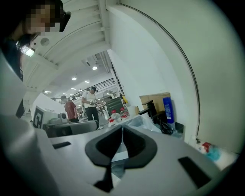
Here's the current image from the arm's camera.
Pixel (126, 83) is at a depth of one hundred forty-eight centimetres.
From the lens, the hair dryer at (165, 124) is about twenty-eight centimetres away.
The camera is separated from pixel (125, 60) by ninety-one centimetres.
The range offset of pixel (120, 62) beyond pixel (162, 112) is eighty-seven centimetres.
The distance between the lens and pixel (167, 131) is twenty-four centimetres.
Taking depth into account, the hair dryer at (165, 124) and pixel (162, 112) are eleven centimetres apart.
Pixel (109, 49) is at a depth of one hundred forty-two centimetres.
